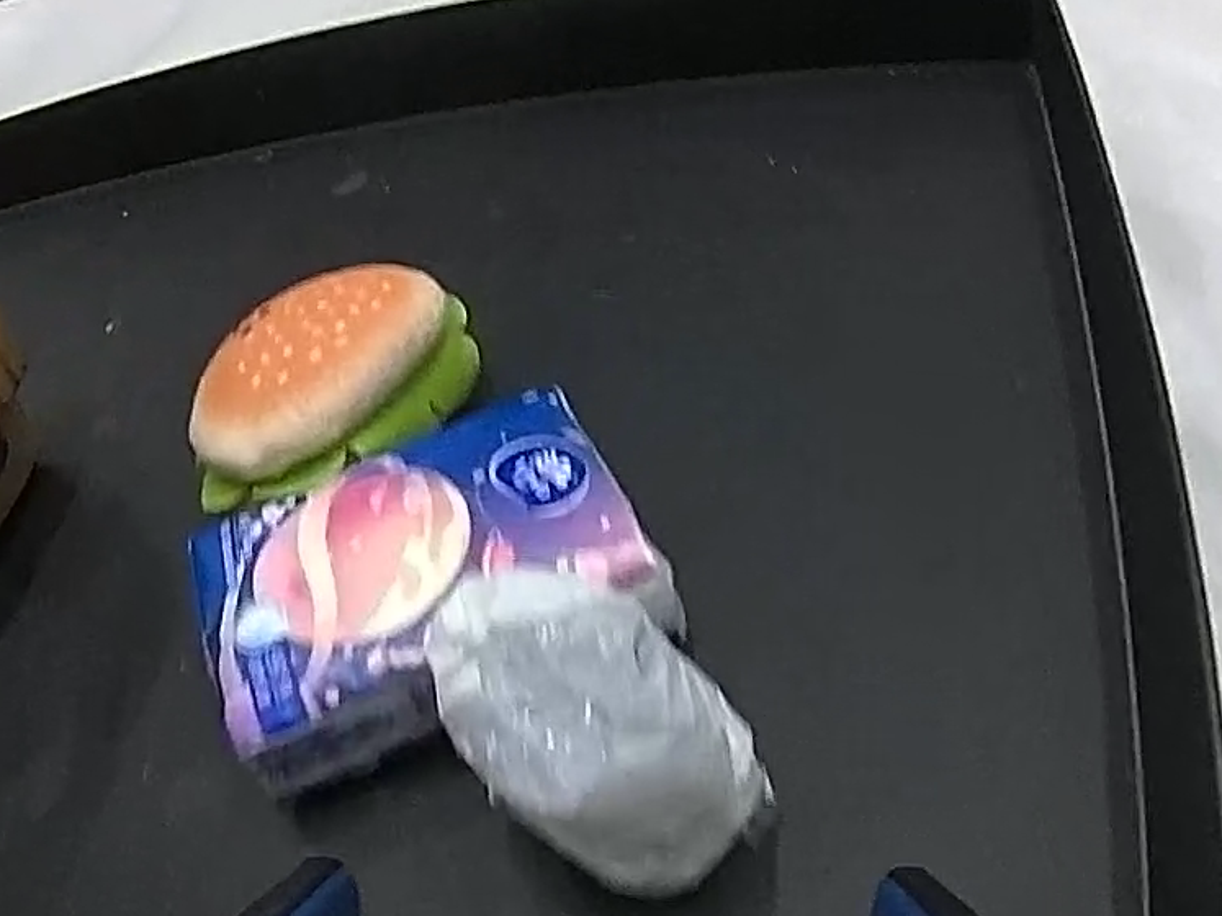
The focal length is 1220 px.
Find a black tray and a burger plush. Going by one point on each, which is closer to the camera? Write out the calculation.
Black tray: pixel (804, 224), depth ≈ 26.3 cm
Burger plush: pixel (357, 357), depth ≈ 21.3 cm
Compare the depths: 21.3 < 26.3
Answer: burger plush
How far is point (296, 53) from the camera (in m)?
0.328
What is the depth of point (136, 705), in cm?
21.2
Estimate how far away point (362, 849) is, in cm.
18.3
